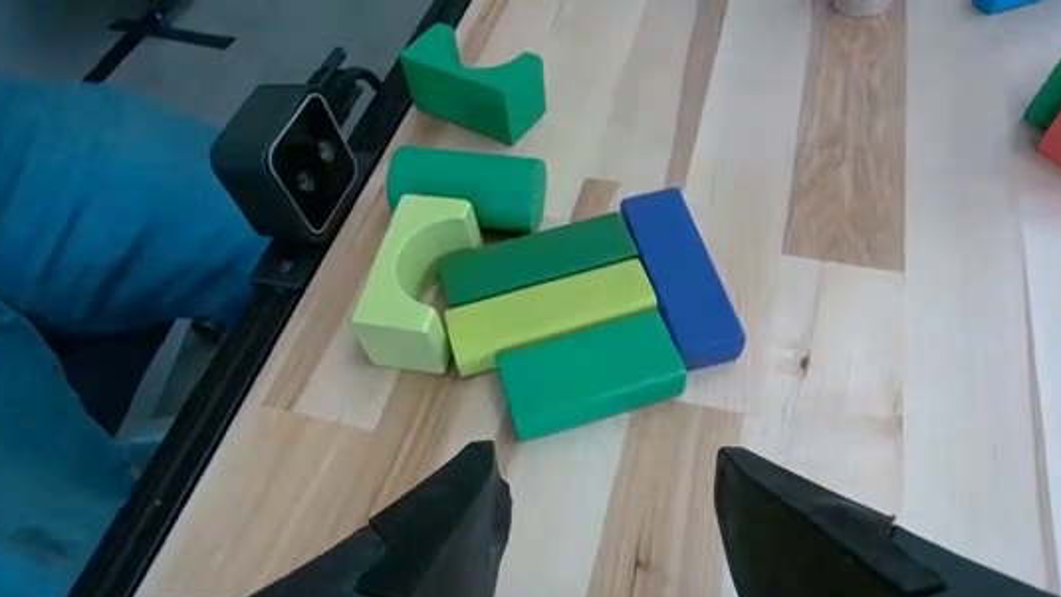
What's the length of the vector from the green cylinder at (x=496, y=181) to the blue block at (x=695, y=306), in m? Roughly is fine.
0.09m
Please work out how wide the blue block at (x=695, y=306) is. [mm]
24mm
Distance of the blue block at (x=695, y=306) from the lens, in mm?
229mm
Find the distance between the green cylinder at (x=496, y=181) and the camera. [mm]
252mm
